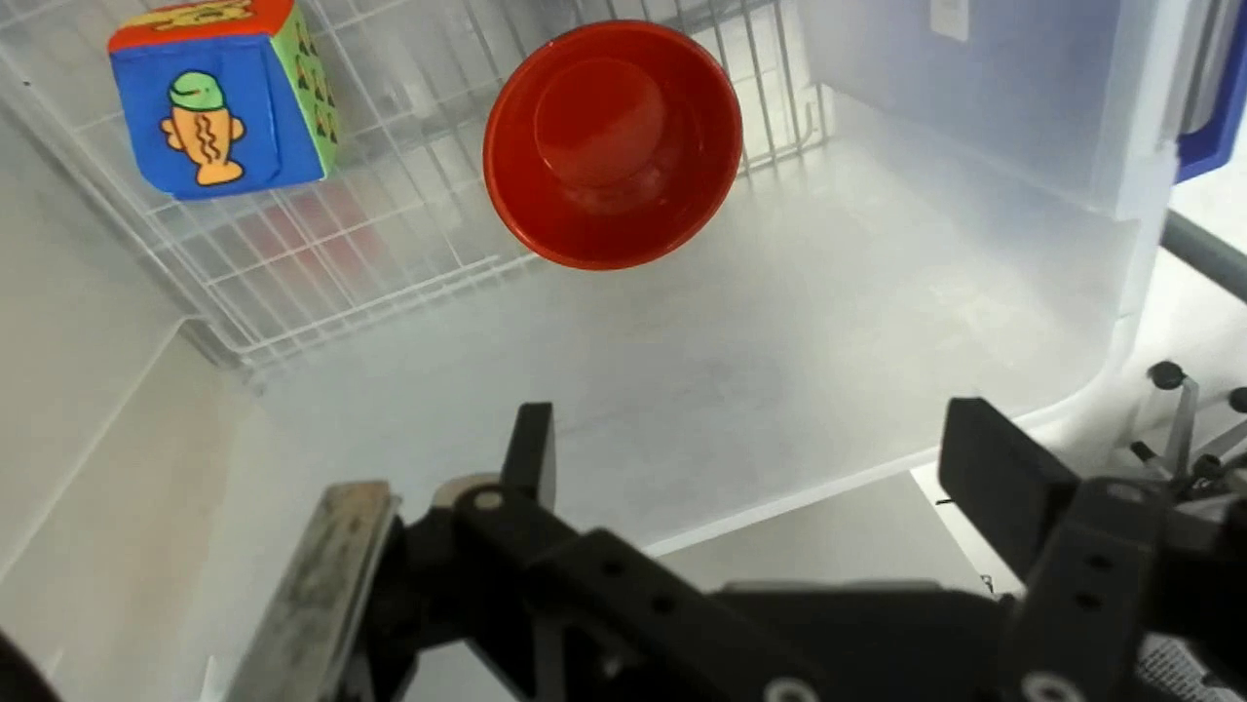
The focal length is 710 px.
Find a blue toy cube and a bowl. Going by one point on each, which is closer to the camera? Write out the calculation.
Blue toy cube: pixel (208, 118), depth ≈ 34.3 cm
Bowl: pixel (613, 145), depth ≈ 47.2 cm
Depths: 34.3 < 47.2
Closer to the camera: blue toy cube
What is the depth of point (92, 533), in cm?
37.1
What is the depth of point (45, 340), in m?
0.379
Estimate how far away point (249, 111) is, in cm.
34.7
